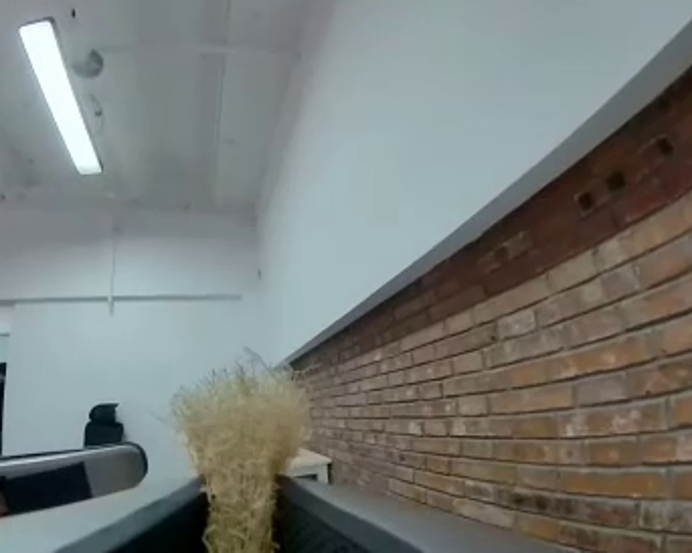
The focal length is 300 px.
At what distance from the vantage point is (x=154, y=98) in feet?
6.30

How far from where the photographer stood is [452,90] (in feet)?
2.54

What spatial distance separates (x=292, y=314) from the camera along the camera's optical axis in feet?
6.44

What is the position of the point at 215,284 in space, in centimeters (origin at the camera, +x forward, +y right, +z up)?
(269.4, -120.8, -5.4)

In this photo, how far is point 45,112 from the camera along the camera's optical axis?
162.2 centimetres

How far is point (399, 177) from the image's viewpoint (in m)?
0.99

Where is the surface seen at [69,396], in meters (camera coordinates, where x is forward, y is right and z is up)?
(1.689, -2.221, -0.955)

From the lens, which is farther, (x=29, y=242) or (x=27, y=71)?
(x=29, y=242)

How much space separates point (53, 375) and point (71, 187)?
2.02 m

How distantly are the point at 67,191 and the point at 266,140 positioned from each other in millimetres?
2238

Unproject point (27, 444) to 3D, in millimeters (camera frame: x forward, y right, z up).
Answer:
(1328, -2499, -1339)

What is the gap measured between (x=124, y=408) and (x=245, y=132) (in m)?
2.52

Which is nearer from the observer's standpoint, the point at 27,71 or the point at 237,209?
the point at 27,71

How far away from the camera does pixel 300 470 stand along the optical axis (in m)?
1.54

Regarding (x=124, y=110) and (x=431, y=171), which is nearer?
(x=431, y=171)

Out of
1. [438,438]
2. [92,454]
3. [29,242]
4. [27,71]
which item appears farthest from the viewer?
[29,242]

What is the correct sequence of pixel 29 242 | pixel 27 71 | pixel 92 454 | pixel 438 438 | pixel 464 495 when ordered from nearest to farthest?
1. pixel 92 454
2. pixel 464 495
3. pixel 438 438
4. pixel 27 71
5. pixel 29 242

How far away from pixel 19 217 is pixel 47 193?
1.365ft

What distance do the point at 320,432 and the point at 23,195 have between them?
3830 mm

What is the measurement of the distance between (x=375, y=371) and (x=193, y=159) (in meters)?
2.48

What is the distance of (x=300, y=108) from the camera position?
1.86 meters

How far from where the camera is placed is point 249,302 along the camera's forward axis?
278.6 centimetres

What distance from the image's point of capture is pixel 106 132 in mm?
1974
